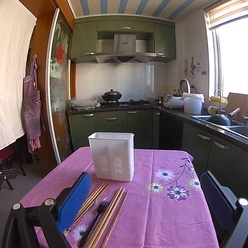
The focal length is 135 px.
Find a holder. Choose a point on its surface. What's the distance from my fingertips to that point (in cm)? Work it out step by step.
Where the fingertips would meet: at (145, 173), depth ≈ 12.9 cm
Holder: at (112, 156), depth ≈ 41.2 cm
Ahead = object depth − fingertip depth = 41.2 − 12.9 = 28.3 cm
Right of the fingertips ≈ -9.9 cm
Down from the fingertips ≈ 2.6 cm
Total distance = √(ahead² + right² + down²) = √(28.3² + (-9.9)² + 2.6²) = 30.1 cm
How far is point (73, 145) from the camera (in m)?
1.869
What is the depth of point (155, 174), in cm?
48.7
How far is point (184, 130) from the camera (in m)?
1.173
